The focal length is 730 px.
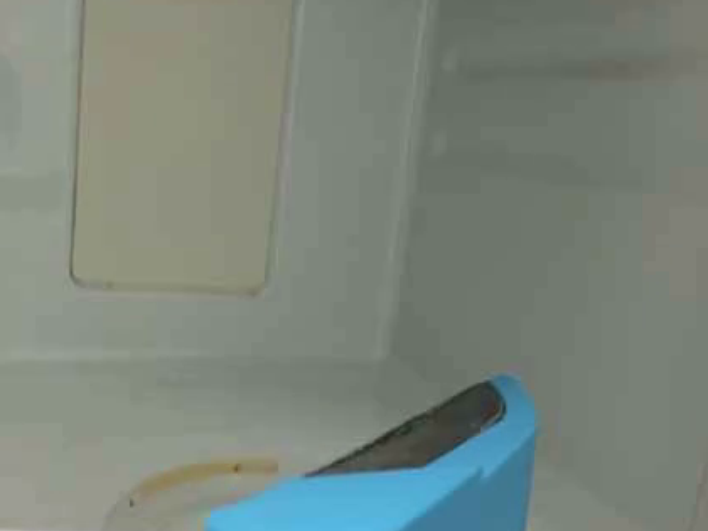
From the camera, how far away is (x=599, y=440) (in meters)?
0.298

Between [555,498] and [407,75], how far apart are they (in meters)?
0.260

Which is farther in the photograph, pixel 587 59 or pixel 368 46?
pixel 368 46

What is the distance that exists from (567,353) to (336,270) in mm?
169

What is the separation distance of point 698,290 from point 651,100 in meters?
0.080

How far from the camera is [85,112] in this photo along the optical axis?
1.260ft

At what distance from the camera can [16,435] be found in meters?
0.317

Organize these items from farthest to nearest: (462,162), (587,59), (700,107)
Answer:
1. (462,162)
2. (587,59)
3. (700,107)

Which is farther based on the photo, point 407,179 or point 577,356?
point 407,179

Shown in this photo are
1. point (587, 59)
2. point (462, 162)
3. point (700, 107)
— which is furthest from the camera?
point (462, 162)

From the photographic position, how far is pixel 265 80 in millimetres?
414

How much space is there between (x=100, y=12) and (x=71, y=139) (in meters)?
0.063

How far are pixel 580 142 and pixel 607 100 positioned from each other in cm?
2.2

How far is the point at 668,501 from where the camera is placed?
26.2cm

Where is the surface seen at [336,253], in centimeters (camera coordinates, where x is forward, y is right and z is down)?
(44.6, -1.1, -0.7)

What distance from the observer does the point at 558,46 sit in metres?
0.343

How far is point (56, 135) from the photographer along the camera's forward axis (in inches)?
15.03

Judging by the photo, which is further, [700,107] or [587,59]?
[587,59]

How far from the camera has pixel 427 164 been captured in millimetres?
442

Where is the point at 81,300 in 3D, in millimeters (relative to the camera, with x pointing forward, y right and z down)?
(400, -142, 19)

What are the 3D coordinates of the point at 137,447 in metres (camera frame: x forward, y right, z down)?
(0.319, -0.092, 0.078)

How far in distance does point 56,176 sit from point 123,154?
0.111ft

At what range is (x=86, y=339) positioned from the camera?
0.404 meters
